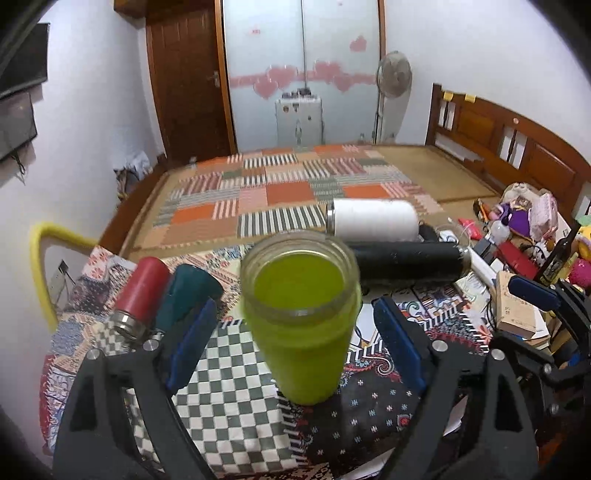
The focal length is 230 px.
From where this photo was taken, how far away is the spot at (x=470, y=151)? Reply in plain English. The distance from the camera to the spot at (x=470, y=151) is 106.9 cm.
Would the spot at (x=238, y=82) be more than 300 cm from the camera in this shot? No.
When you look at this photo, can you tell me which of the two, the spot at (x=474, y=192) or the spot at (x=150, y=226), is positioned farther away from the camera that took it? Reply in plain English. Between the spot at (x=474, y=192) and the spot at (x=150, y=226), the one lying at greater depth is the spot at (x=474, y=192).
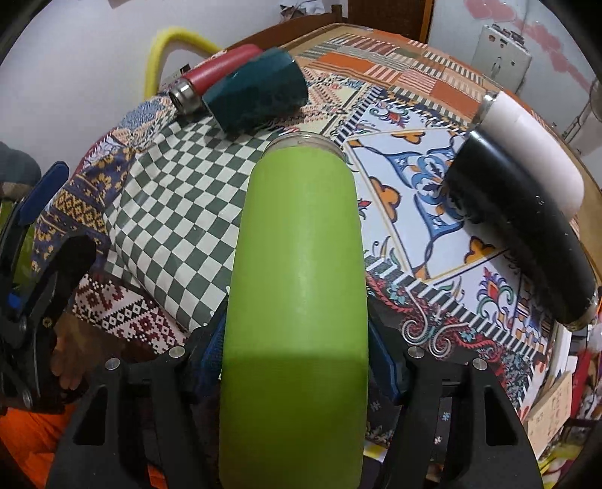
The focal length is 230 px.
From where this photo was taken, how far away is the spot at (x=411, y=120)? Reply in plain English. The distance from the camera to the spot at (x=411, y=120) is 20.4 cm.
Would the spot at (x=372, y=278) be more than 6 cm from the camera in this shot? Yes.
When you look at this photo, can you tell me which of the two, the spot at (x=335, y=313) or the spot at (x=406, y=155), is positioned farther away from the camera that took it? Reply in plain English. Between the spot at (x=335, y=313) and the spot at (x=406, y=155), the one lying at greater depth is the spot at (x=406, y=155).
